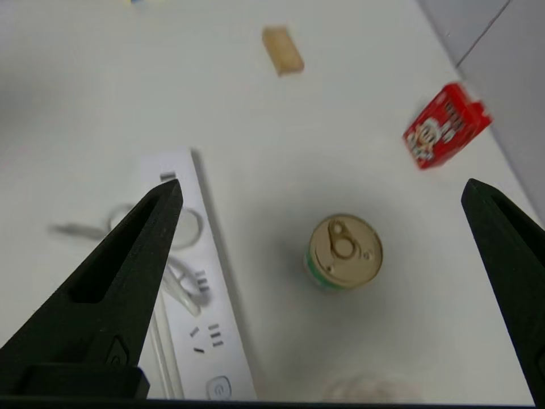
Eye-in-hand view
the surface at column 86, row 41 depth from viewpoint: 40.8 cm.
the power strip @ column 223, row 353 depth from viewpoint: 27.0 cm.
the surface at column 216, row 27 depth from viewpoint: 44.6 cm.
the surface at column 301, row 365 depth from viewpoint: 30.8 cm.
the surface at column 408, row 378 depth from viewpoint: 31.6 cm.
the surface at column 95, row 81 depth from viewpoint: 38.9 cm.
